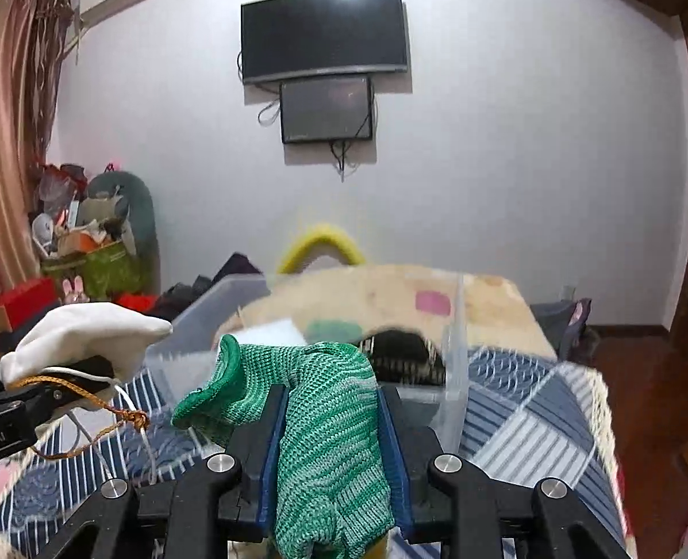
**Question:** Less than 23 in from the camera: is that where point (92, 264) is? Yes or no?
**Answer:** No

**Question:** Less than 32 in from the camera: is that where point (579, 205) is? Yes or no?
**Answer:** No

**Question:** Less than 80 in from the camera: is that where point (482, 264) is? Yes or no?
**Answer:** Yes

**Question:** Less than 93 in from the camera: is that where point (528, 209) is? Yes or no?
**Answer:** Yes

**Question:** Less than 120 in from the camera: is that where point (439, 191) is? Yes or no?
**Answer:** Yes

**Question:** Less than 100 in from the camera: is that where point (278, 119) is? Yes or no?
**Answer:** Yes

